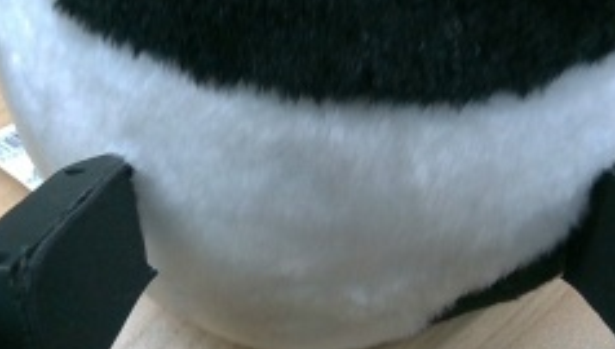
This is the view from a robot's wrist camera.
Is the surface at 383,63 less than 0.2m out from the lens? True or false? true
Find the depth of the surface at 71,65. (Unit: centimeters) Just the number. 10.3
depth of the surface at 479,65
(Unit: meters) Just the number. 0.086
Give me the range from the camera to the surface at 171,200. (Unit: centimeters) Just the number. 9.8
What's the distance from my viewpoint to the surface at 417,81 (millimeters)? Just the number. 87
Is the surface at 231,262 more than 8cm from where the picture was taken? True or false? true
